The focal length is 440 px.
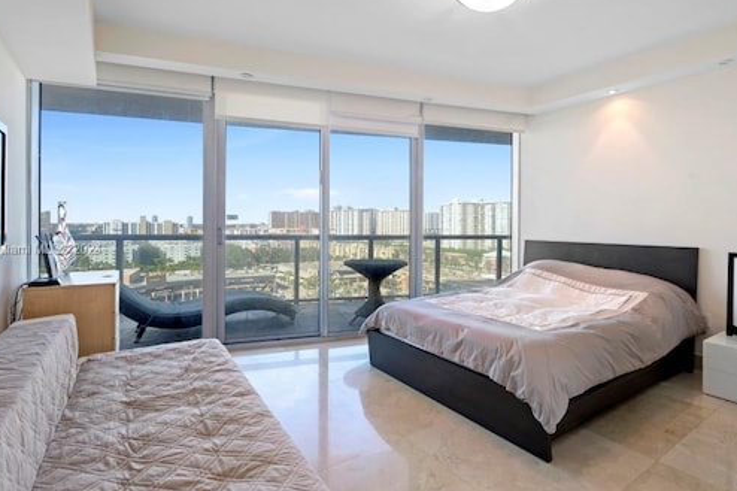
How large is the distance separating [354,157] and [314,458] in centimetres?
301

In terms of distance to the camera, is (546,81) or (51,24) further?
(546,81)

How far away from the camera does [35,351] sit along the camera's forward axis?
1733mm

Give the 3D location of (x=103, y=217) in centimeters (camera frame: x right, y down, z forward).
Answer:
(-220, -24, 375)

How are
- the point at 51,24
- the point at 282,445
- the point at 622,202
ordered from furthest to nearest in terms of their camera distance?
the point at 622,202
the point at 51,24
the point at 282,445

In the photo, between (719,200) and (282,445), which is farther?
(719,200)

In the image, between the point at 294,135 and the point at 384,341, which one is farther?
the point at 294,135

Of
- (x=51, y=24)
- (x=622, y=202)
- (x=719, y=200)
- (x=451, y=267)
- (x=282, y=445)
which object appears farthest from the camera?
(x=451, y=267)

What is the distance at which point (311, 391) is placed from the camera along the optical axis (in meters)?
3.12

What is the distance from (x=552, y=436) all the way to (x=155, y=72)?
154 inches

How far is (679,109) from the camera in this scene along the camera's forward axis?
3.63 m

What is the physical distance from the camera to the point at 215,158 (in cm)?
398

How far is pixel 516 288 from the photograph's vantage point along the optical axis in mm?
4063

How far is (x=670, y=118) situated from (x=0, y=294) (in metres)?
5.01

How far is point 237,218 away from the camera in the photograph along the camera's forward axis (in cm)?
413

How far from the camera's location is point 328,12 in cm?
296

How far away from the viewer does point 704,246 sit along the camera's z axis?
3477 mm

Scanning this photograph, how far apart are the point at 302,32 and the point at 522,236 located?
3.38 meters

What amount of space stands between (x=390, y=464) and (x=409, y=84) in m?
3.30

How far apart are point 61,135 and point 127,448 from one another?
3.17m

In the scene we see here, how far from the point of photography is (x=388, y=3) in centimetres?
282

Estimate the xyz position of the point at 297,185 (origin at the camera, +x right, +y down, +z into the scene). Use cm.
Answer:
(-69, -58, 432)

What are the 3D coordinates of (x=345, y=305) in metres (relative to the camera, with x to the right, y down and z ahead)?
(-0.24, 0.64, 4.70)
